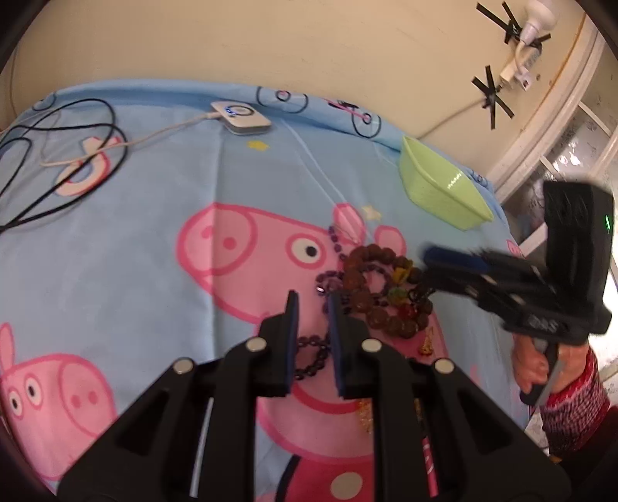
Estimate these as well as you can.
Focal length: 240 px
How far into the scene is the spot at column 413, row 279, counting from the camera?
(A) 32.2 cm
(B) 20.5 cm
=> B
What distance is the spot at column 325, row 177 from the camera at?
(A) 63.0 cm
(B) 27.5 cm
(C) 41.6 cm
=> B
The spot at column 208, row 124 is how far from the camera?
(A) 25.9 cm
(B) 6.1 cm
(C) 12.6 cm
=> A
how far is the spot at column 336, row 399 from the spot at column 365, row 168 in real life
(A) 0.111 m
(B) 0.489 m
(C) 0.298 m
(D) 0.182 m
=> C
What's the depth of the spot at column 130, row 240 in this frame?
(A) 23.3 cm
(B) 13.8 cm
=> B
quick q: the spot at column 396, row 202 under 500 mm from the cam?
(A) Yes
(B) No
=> A
